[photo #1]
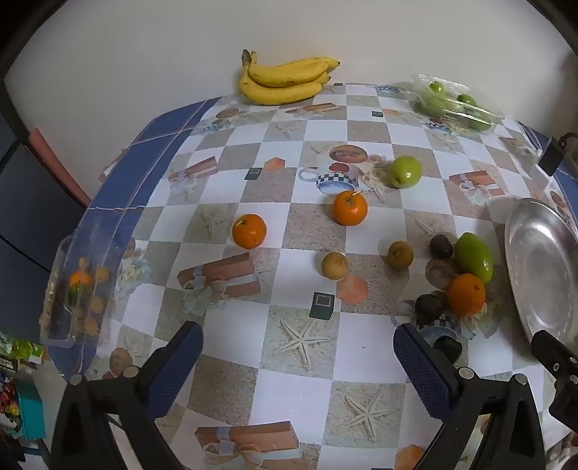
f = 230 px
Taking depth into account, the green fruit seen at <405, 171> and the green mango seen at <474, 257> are 12cm apart.
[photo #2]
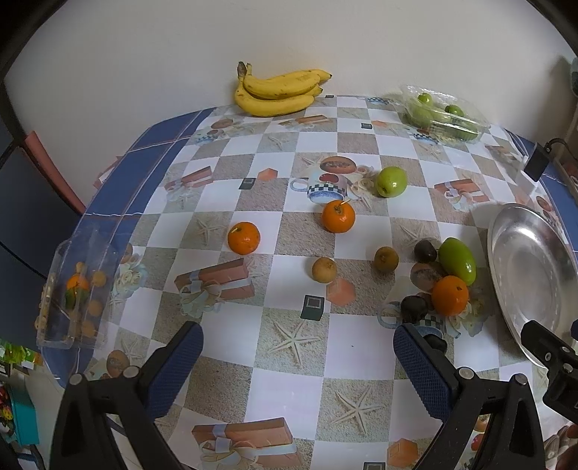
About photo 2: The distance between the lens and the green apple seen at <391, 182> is 25cm.
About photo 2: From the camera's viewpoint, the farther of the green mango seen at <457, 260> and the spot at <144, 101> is the spot at <144, 101>.
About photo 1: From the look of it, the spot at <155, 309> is 23cm from the camera.
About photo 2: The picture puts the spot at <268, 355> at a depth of 19cm.
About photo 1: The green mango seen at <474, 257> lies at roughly 17cm from the camera.
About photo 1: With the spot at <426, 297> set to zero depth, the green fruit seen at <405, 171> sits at 6cm.
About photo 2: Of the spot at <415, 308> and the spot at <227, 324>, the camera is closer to the spot at <415, 308>.
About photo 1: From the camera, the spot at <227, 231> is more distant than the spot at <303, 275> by 5cm.
